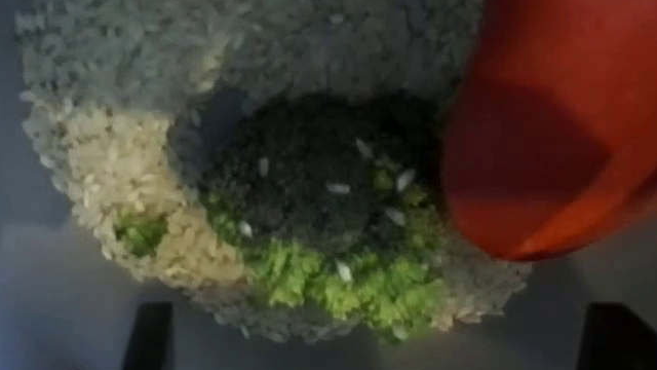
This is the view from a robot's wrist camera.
deeper object, the point at (56, 336) vs the point at (244, 39): The point at (244, 39).
depth to the point at (507, 174): 154 millimetres.
the red spatula at (587, 90) compared to the point at (528, 300), nearer: The red spatula at (587, 90).
